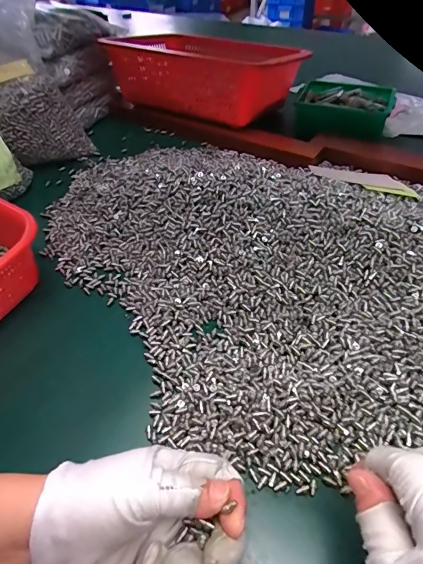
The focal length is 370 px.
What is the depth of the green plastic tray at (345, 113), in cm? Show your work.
Endpoints: (294, 107), (393, 109)
True span: about 16.3 cm
Span in pixels = sqrt((393 - 294)^2 + (109 - 107)^2) = 99 px
Depth = focal length * true span / span in pixels = 370 * 16.3 / 99 = 60.9 cm
